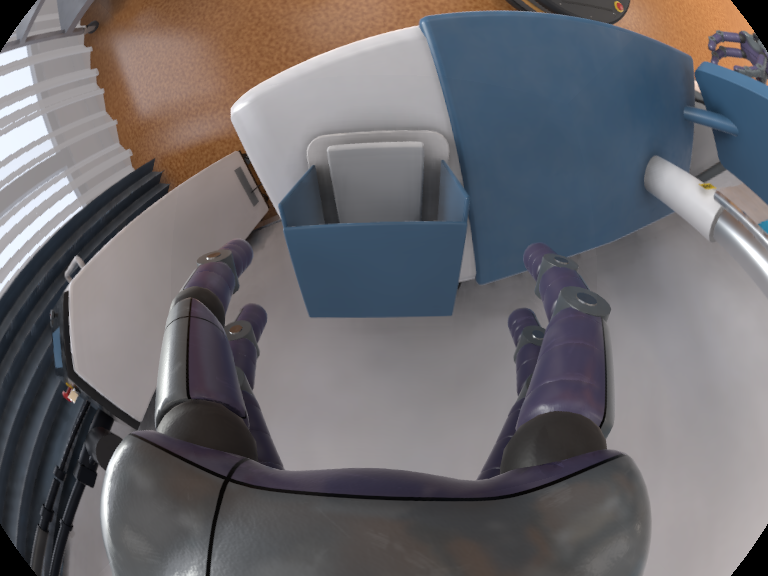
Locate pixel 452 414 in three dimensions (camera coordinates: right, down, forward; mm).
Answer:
(96, 178, 345)

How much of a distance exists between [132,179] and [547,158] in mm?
1588

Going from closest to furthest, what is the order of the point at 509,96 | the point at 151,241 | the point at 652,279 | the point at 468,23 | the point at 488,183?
the point at 468,23
the point at 509,96
the point at 488,183
the point at 652,279
the point at 151,241

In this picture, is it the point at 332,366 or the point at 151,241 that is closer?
the point at 332,366

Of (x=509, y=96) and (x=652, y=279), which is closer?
(x=509, y=96)

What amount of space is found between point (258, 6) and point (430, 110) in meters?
1.148

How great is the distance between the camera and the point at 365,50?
190 mm

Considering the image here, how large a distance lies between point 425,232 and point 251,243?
3.657ft

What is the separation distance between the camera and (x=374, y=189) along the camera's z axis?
10.10 inches

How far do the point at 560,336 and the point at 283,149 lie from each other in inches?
11.80

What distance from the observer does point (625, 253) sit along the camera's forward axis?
430mm

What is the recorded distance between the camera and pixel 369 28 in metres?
0.692

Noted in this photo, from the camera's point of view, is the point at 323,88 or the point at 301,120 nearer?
the point at 323,88

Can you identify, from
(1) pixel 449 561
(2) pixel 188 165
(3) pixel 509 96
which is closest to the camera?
(1) pixel 449 561

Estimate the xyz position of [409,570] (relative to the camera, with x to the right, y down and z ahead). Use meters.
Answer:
(0.002, 0.027, 0.016)

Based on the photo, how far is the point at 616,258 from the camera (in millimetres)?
431

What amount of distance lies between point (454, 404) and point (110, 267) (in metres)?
0.750

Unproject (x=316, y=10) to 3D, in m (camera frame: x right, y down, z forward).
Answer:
(-0.258, -1.062, 0.625)

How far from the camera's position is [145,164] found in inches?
35.09

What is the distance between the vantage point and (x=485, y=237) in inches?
12.72

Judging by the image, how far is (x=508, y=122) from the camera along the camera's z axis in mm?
231

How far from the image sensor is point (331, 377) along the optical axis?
18.01 inches

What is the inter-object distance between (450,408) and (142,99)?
178.3 cm
